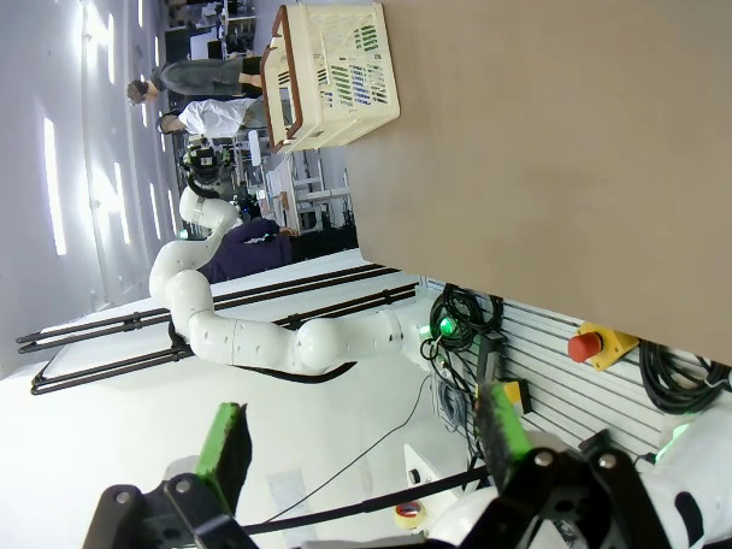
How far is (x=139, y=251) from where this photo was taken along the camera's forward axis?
5115 millimetres

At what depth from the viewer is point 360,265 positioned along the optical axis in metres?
1.80

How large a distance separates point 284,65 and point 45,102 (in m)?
3.28

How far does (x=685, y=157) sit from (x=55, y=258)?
377.1 centimetres

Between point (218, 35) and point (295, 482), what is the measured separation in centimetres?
698.9

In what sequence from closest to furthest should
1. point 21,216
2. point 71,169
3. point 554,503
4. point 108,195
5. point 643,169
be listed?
point 554,503
point 643,169
point 21,216
point 71,169
point 108,195

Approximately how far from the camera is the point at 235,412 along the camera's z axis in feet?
0.41

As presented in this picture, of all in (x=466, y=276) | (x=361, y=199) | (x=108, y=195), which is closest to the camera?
(x=466, y=276)

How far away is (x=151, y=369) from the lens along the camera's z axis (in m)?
1.62

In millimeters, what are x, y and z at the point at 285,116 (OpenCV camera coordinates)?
(-216, -428, 1108)

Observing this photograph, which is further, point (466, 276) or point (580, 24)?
point (466, 276)

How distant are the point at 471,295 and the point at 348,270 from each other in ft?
2.91

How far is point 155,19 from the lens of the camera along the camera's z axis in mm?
5845

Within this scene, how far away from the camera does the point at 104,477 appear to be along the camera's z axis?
5.153ft

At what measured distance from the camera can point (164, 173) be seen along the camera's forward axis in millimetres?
6341

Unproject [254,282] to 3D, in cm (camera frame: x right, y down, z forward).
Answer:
(-46.7, 3.2, 178.0)

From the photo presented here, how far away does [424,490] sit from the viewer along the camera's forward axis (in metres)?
0.68

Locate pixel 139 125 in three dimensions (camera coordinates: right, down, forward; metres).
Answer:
(-3.255, -2.147, 5.396)

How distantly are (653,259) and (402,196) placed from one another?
1.913ft

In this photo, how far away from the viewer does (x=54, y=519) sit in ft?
4.81

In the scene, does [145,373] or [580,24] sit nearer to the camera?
[580,24]

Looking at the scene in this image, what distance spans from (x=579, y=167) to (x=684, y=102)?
0.510ft
